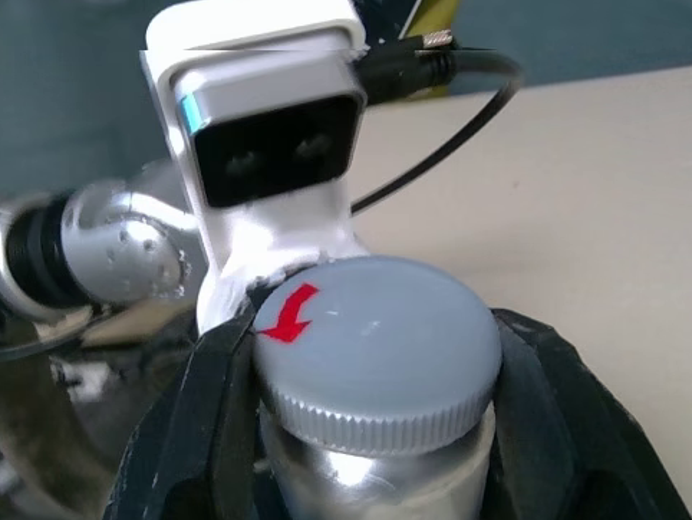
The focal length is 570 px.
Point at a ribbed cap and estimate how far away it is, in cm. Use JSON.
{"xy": [379, 349], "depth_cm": 11.3}
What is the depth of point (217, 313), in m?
0.193
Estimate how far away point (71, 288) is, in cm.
27.5
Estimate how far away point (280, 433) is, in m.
0.115
